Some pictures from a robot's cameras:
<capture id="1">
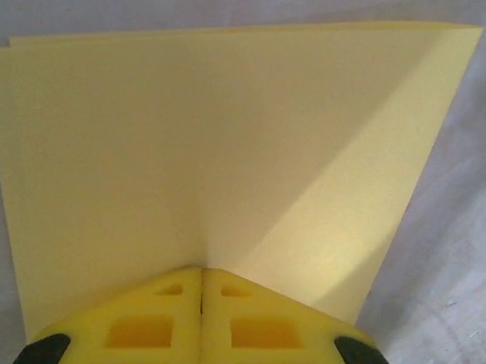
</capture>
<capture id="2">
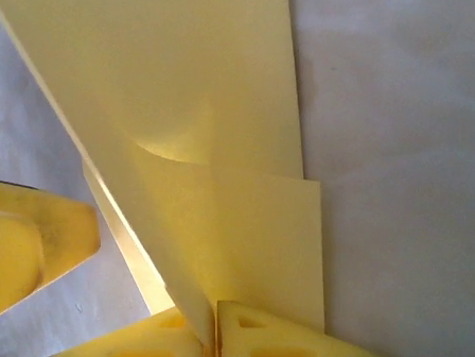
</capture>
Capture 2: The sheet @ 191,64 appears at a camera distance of 8.8 cm.
